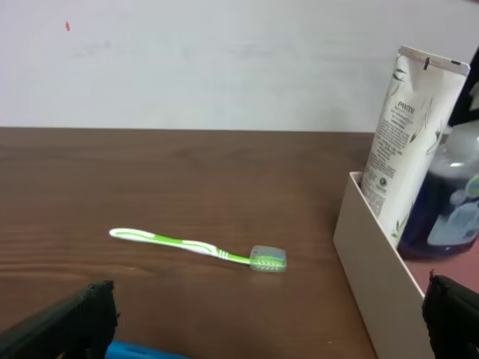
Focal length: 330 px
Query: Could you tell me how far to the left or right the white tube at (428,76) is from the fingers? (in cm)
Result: 12.1 cm right.
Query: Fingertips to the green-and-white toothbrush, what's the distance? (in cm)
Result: ~22.8 cm.
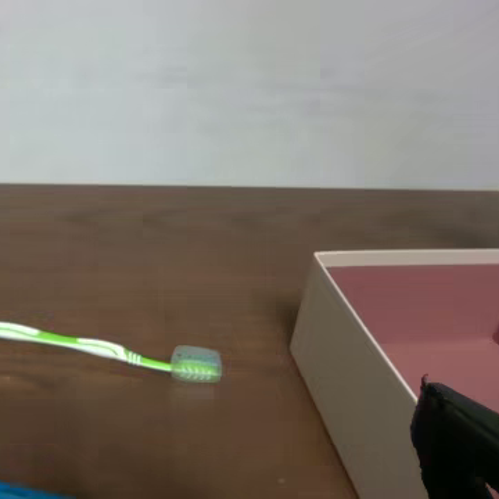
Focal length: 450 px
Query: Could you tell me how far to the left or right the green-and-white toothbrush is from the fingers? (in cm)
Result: 0.4 cm right.
